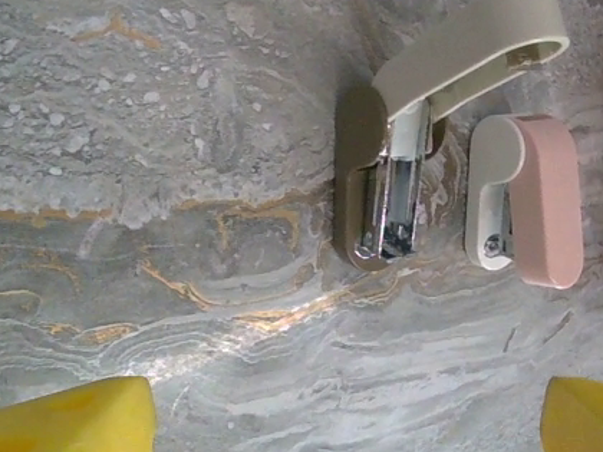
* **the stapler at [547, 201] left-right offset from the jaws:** 7.1 centimeters right
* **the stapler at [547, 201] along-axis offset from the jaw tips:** 11.3 centimeters
